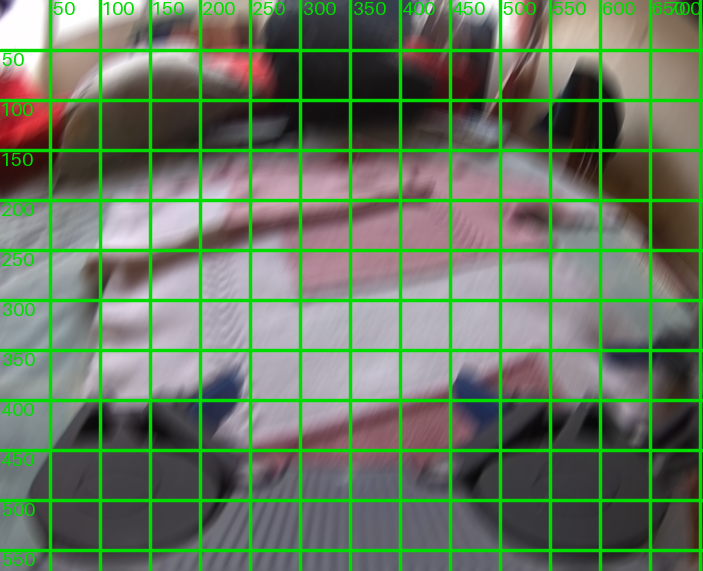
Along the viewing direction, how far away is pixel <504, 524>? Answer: Depth: 1.6 in.
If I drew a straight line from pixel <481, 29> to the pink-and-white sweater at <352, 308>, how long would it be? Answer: About 84.9 in, straight-line.
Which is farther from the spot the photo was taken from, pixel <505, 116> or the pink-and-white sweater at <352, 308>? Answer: Pixel <505, 116> is further.
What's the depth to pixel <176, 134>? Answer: 19.3 in or so.
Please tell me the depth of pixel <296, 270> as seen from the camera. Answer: Its depth is about 9.6 in.
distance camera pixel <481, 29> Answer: 54.0 in or so.
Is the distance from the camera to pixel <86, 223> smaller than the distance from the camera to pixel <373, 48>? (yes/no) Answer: Yes
